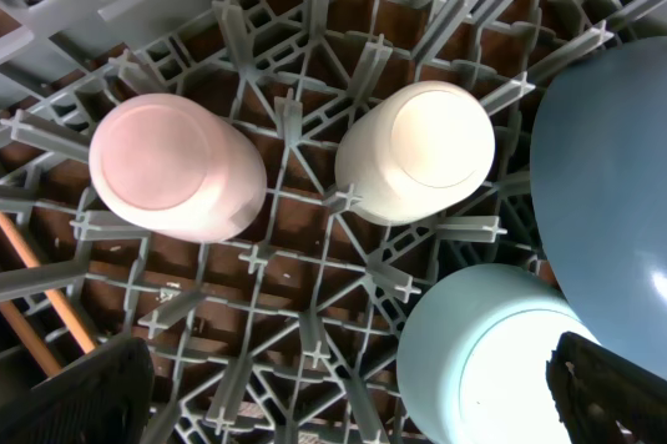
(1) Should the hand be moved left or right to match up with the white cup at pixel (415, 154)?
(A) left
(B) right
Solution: (B)
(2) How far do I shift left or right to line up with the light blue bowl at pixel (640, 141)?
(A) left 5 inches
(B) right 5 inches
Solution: (B)
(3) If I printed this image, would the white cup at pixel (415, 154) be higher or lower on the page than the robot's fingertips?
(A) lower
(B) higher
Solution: (B)
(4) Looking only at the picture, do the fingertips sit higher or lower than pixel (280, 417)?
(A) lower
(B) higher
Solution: (B)
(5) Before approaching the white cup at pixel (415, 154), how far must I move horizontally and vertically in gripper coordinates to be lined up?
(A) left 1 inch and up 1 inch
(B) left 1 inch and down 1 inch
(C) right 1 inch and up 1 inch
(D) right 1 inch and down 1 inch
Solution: (C)
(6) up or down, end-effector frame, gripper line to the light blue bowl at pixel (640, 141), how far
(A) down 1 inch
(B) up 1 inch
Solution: (B)
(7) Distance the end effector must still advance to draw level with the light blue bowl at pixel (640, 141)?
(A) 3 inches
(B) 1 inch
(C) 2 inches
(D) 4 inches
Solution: (D)
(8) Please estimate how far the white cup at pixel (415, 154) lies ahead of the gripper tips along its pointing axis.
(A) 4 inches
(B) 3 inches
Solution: (A)
